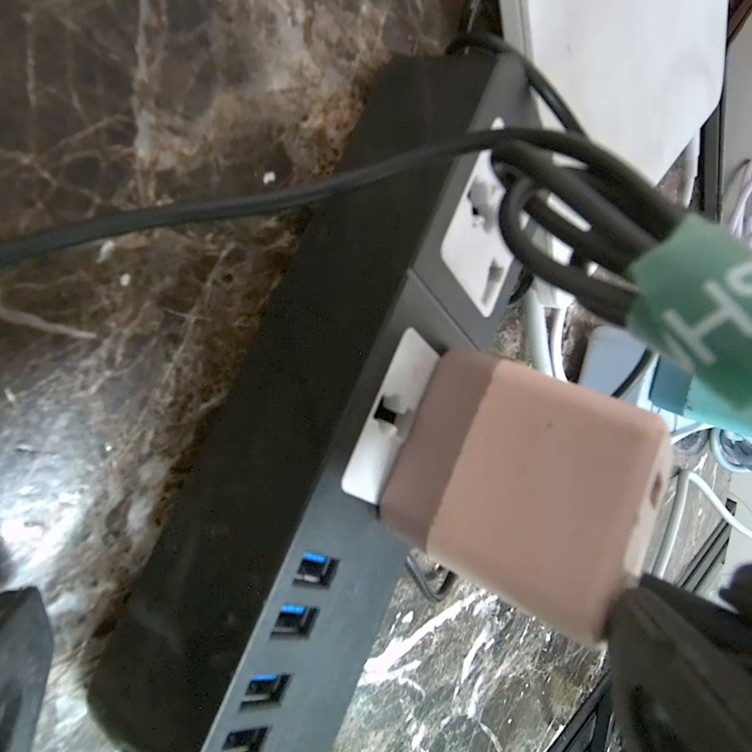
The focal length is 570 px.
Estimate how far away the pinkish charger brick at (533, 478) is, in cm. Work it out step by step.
Actual span ≈ 4.0 cm
Endpoints: (485, 588), (575, 385)
Span in the image = sqrt((575 - 485)^2 + (588 - 385)^2) = 222 px
Depth = focal length * actual span / span in the image = 570 * 4.0 / 222 = 10.3 cm
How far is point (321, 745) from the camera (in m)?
0.128
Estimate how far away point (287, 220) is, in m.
0.133
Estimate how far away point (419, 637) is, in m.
0.208
